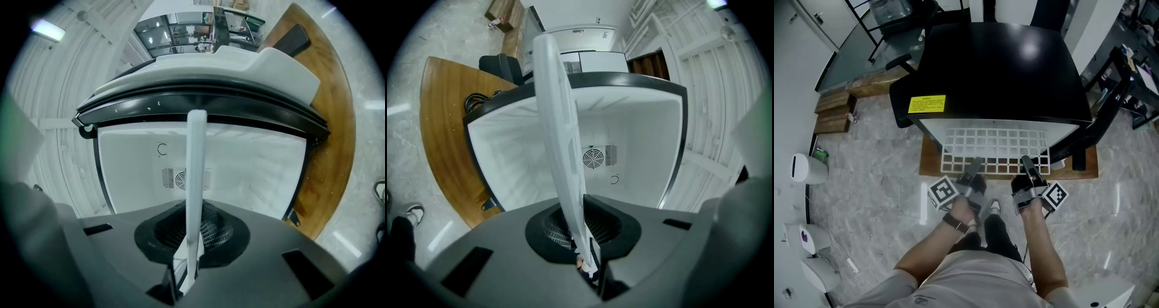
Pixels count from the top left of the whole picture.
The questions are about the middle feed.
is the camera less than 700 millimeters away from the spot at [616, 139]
Yes.

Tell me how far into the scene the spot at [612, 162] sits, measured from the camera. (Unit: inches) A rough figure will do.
15

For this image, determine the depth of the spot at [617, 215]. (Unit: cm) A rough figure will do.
6

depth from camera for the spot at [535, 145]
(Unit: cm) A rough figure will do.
33

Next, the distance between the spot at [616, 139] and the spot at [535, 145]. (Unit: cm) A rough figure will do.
32

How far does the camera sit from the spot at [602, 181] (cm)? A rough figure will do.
41

